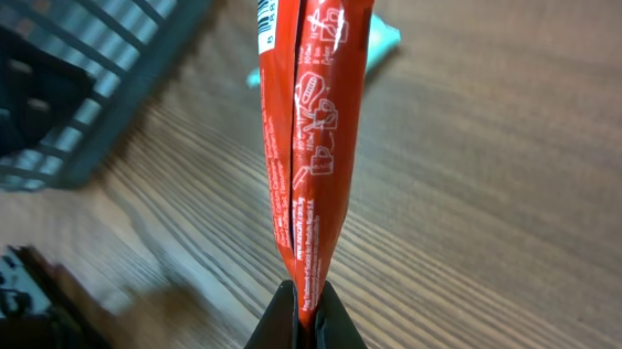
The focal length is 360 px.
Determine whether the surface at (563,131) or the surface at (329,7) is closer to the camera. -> the surface at (329,7)
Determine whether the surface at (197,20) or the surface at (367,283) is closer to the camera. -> the surface at (367,283)
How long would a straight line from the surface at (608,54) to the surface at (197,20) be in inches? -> 16.3 inches
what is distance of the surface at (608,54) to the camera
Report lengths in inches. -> 10.6 inches
